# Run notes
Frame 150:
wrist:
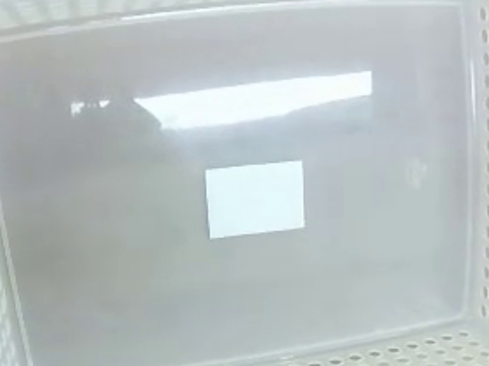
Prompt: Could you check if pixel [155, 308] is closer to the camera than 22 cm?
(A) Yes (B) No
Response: (B) No

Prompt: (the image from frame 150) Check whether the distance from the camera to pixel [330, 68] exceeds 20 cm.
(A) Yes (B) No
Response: (A) Yes

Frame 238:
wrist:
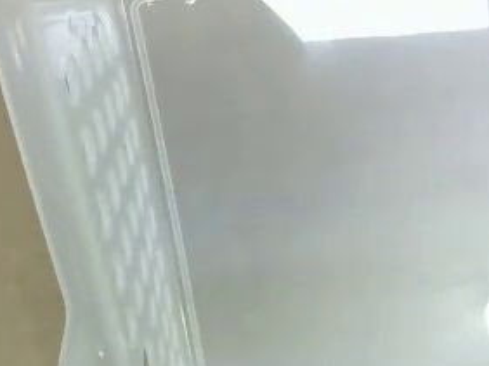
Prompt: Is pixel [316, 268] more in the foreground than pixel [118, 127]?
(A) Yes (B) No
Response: (B) No

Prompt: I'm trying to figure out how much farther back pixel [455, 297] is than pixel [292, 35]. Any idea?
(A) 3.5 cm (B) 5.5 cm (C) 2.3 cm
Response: (A) 3.5 cm

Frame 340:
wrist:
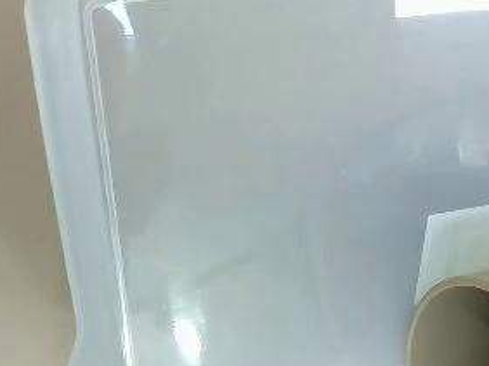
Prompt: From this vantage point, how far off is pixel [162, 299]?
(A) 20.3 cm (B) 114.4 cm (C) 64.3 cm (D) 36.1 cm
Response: (A) 20.3 cm

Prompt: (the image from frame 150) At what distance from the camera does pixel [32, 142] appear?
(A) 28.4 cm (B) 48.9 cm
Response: (A) 28.4 cm

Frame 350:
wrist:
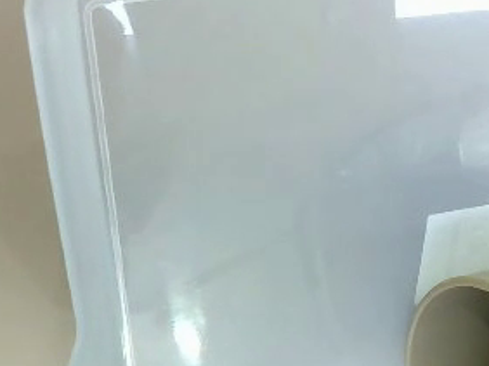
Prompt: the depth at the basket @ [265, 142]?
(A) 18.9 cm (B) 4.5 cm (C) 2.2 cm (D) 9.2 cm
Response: (A) 18.9 cm

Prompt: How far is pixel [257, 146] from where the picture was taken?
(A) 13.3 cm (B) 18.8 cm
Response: (B) 18.8 cm

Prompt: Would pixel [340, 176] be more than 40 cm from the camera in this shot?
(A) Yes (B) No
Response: (B) No

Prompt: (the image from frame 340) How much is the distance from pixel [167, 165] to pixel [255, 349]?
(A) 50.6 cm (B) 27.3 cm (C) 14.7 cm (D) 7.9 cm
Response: (D) 7.9 cm

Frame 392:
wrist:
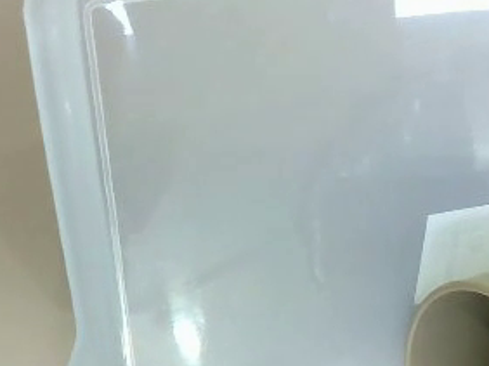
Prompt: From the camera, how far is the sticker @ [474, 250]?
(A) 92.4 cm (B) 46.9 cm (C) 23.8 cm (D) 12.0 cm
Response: (C) 23.8 cm

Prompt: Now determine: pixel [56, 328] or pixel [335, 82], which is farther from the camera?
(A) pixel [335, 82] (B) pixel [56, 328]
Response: (B) pixel [56, 328]

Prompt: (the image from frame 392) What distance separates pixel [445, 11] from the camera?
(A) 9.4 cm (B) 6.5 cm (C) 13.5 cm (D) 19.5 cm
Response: (D) 19.5 cm

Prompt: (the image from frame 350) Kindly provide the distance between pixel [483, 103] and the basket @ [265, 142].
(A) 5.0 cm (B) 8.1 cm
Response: (B) 8.1 cm

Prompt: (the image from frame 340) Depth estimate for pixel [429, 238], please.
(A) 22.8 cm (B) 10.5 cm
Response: (A) 22.8 cm

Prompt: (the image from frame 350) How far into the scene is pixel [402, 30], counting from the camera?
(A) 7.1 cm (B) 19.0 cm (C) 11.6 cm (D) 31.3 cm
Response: (B) 19.0 cm

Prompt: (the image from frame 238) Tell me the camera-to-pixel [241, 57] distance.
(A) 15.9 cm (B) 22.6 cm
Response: (A) 15.9 cm

